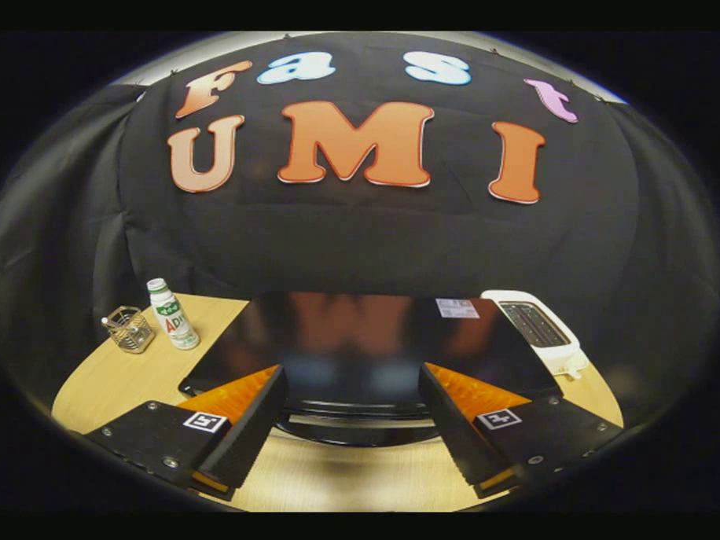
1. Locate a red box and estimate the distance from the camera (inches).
I'd need a view that shows the red box, and this one doesn't.
